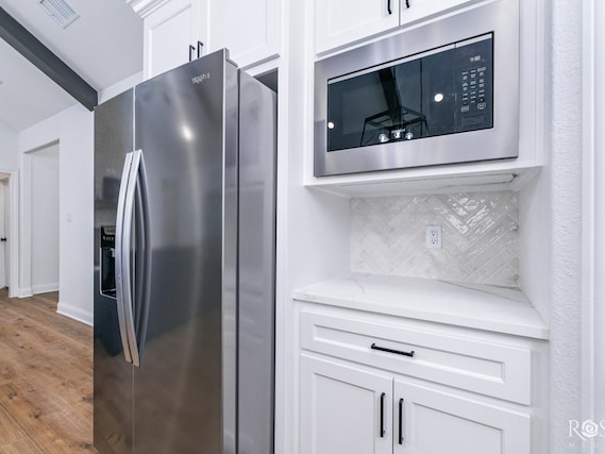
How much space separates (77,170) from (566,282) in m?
4.68

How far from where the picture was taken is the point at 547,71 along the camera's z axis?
33.4 inches

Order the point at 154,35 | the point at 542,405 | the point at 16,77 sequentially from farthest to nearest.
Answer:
1. the point at 16,77
2. the point at 154,35
3. the point at 542,405

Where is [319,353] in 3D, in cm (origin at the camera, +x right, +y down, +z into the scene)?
(6, 48, 118)

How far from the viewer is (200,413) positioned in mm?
1092

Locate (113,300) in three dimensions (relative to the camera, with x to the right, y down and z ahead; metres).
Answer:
(-0.83, 0.32, 1.36)

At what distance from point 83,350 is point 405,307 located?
3.15 meters

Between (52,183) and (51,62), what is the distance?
283 centimetres

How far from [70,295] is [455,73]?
186 inches

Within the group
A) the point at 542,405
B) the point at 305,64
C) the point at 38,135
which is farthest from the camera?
the point at 38,135

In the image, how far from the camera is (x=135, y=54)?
291 cm

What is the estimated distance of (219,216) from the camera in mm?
1041

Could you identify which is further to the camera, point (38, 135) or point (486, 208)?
point (38, 135)

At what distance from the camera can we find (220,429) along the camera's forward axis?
3.43 feet

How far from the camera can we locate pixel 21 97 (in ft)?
13.6

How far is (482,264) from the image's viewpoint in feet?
4.64

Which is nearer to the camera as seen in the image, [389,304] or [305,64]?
[389,304]

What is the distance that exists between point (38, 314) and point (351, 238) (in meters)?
4.50

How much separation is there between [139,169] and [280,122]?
59 cm

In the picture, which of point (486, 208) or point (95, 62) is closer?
point (486, 208)

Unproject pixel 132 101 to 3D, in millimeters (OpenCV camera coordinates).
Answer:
(-709, -523, 1284)

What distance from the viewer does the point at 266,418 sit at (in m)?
1.25

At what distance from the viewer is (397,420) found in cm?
101
